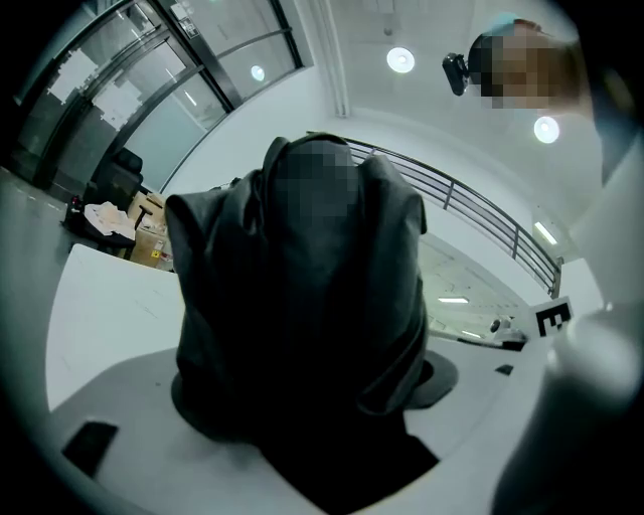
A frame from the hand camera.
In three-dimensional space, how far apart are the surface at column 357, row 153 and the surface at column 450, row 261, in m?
2.515 meters
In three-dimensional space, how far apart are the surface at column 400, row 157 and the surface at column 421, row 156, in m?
0.465 meters
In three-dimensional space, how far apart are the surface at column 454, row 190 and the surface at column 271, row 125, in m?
3.356 meters
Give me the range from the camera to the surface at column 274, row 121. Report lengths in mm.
2137 millimeters
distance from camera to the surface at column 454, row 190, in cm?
192.1 centimeters
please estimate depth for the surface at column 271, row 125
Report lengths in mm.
2147 millimeters
